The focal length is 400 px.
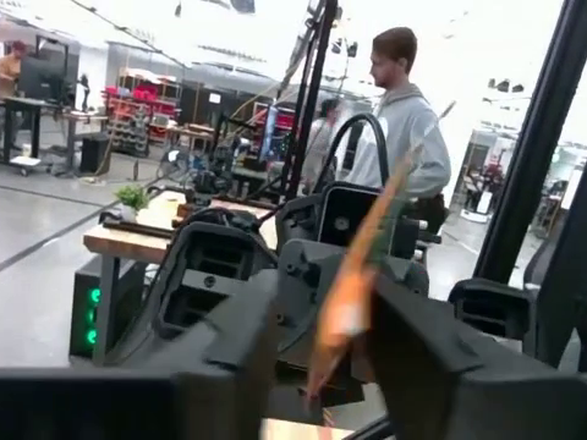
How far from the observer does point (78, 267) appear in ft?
10.390

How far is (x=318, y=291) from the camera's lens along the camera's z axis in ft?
0.613

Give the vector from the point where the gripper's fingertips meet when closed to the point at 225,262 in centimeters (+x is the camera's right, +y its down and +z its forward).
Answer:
(-4.8, 0.4, 11.9)

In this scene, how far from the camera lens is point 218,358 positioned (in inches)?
2.35

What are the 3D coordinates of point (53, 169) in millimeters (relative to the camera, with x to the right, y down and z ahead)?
(-3266, -689, 5318)

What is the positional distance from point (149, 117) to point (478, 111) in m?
4.093

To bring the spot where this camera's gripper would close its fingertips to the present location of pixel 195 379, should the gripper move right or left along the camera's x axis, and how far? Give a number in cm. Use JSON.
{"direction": "left", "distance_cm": 1.9}

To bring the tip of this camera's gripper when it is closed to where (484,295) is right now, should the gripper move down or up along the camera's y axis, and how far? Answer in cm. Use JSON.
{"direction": "down", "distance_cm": 2.1}

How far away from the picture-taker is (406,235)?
0.796 feet

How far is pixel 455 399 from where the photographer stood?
0.200ft

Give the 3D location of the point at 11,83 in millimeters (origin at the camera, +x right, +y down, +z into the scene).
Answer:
(-3579, -1730, 4955)

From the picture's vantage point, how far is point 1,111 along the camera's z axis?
194.77 inches

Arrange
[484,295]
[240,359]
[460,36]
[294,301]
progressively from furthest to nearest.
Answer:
[460,36]
[484,295]
[294,301]
[240,359]

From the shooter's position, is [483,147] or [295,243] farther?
[483,147]

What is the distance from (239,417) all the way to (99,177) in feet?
19.415

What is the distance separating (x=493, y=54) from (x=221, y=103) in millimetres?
3234

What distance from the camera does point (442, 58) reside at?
4.572 m

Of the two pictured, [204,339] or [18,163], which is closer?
[204,339]

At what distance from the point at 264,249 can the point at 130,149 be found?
18.481 feet

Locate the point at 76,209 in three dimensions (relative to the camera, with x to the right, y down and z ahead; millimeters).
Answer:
(-2478, -118, 4473)

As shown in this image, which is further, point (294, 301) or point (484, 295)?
point (484, 295)

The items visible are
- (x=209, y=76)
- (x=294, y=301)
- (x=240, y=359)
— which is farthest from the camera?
(x=209, y=76)

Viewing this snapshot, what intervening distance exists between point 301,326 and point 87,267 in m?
2.236

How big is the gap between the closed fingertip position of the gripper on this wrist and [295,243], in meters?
0.095

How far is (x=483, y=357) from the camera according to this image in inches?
2.47

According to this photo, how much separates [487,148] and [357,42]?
6.352 feet

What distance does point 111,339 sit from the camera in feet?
5.838
